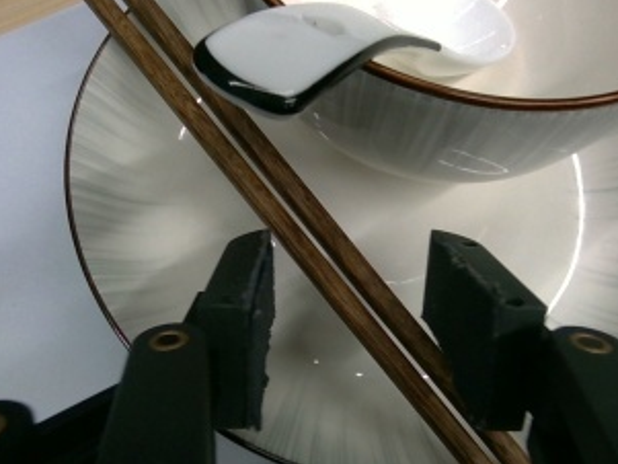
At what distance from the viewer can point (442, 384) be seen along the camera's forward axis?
0.09 m

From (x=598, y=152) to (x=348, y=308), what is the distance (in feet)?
0.37

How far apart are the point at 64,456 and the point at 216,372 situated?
23 mm

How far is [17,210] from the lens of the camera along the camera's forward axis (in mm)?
144

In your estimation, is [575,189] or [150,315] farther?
[575,189]

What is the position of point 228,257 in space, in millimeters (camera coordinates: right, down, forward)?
(-15, 5, 86)

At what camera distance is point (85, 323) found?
0.433 ft

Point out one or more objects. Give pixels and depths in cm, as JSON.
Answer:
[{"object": "white ceramic spoon", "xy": [329, 50], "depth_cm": 6.2}, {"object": "chopsticks", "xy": [311, 259], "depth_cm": 9.5}, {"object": "ribbed plate", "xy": [144, 228], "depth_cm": 12.8}]

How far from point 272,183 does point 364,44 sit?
0.04 m

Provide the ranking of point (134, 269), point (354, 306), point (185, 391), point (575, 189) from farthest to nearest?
point (575, 189) > point (134, 269) > point (354, 306) > point (185, 391)

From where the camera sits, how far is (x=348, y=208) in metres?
0.14

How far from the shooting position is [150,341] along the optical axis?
0.07 meters

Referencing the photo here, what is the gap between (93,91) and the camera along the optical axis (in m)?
0.13

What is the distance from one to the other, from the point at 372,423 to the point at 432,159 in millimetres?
67

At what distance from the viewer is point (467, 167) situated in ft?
0.33

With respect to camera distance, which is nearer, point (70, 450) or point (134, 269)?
point (70, 450)

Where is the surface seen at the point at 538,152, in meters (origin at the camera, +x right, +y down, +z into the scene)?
(0.048, -0.017, 0.093)

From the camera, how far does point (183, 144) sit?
0.475 ft
